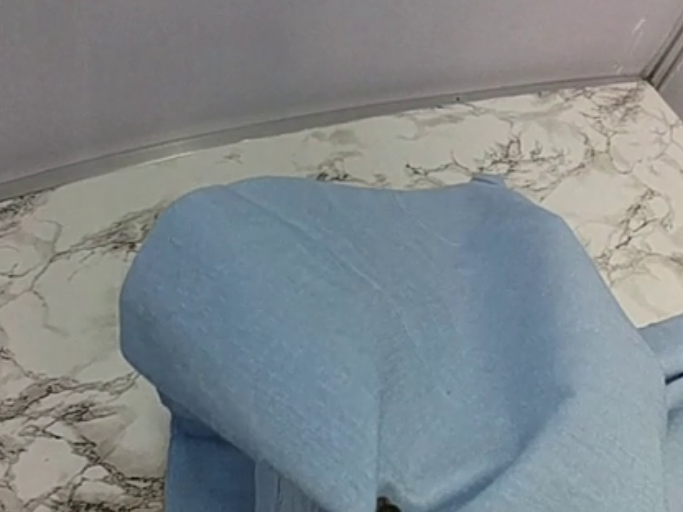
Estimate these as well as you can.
The point at (84, 300) is at a depth of 16.0 inches.
The camera is separated from the point at (63, 73) by 15.8 inches.
The photo places the point at (25, 223) at a depth of 17.0 inches.
The direct distance between the point at (655, 320) and the point at (369, 69) works out to 15.0 inches.
From the point at (478, 148) to the point at (84, 300) it is 16.1 inches.
